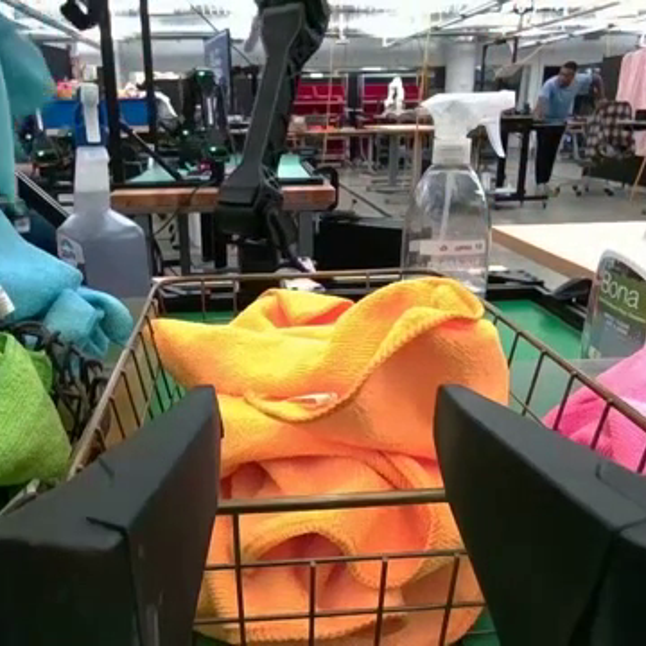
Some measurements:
sideways offset of the orange microfiber towel located at (327, 366) from fingertips ... 1.9 centimeters right.
fingers to the orange microfiber towel located at (327, 366) forward along the gripper's pointing direction ... 18.3 centimeters.
